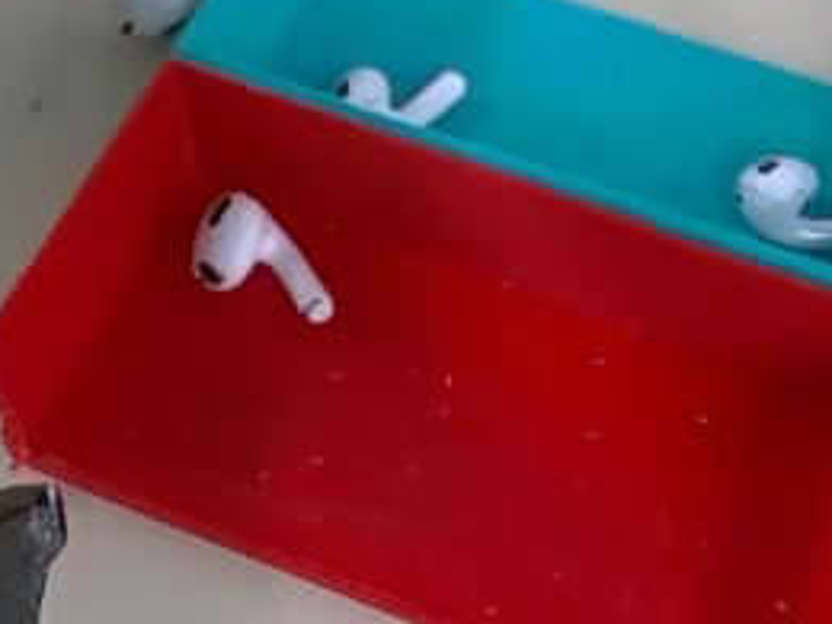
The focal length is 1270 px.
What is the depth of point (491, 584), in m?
0.24
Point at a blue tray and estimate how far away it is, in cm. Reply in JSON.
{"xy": [628, 84], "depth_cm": 29.8}
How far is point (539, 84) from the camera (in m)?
0.30
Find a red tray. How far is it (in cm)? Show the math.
Location: (484, 424)
Edges: (374, 603), (538, 186)
Span in pixels = √((538 − 374)² + (603 − 186)²) = 448 px
Physical span ≈ 8.5 cm
Depth = focal length × physical span ÷ span in pixels = 1270 × 8.5 ÷ 448 = 24.1 cm
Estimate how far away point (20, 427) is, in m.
0.24
